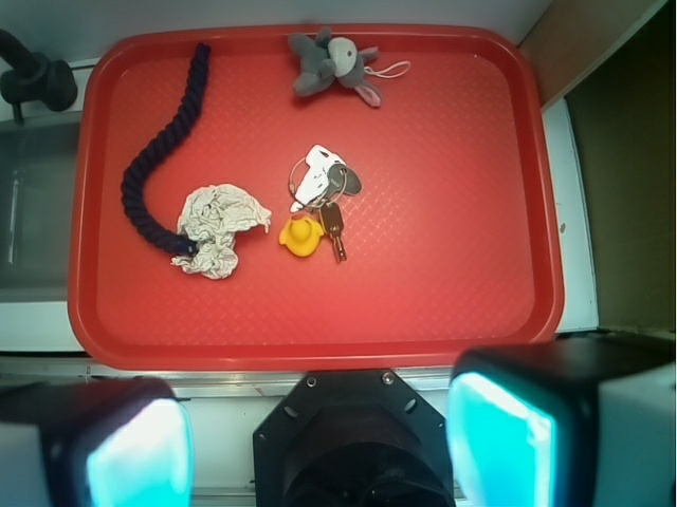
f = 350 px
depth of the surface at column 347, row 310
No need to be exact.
Approx. 29 centimetres
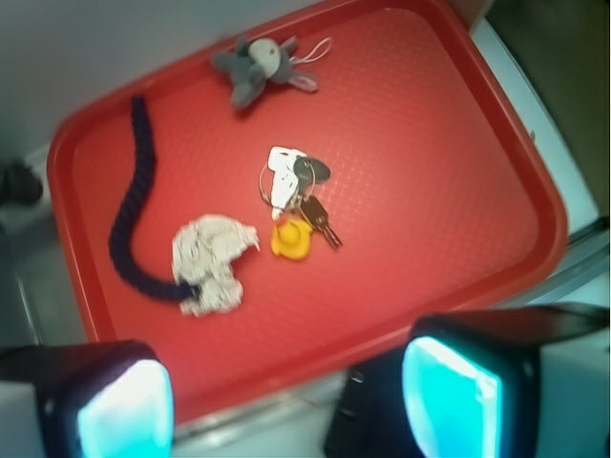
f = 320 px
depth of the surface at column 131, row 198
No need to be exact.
Approx. 27 centimetres
